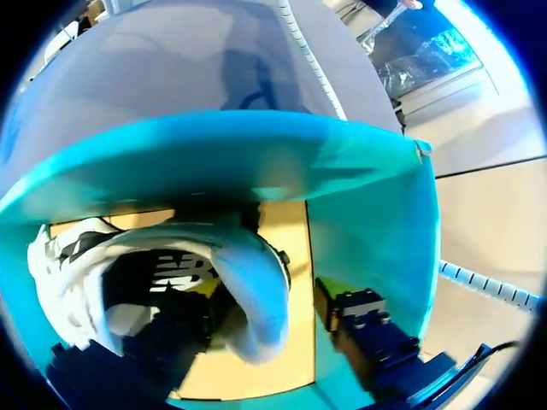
- How far does point (290, 353) sit from point (167, 91)?
A. 35.7 cm B. 19.9 cm C. 6.2 cm D. 11.1 cm
- A
- Need the closer of point (340, 203) and point (276, 215) to the camera.
A. point (276, 215) B. point (340, 203)
- B
- So how far is point (276, 215) from point (372, 272)?
A. 10.6 cm B. 6.3 cm
- A
- Less than 6 cm from the camera: is that where point (372, 272) is?
A. No B. Yes
- A
- Please report the distance between the lens and point (332, 208).
A. 14.2 cm B. 35.7 cm C. 9.0 cm D. 22.5 cm
- A
